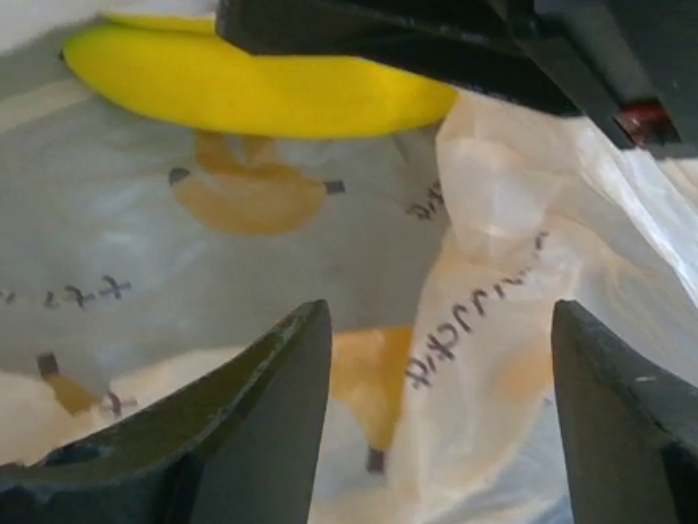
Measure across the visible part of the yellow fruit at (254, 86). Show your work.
Physical size ≈ 12.3 cm
Edges: (69, 42), (418, 126)
Size in the image = √((418 − 69)² + (126 − 42)²) = 359 px
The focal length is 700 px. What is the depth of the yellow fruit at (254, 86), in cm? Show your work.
Depth = focal length × physical size ÷ size in the image = 700 × 12.3 ÷ 359 = 24.0 cm
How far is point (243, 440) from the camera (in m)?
0.088
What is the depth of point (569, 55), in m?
0.075
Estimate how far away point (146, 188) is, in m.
0.256
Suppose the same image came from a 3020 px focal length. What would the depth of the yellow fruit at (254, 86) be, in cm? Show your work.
Depth = focal length × physical size ÷ size in the image = 3020 × 12.3 ÷ 359 = 103.5 cm
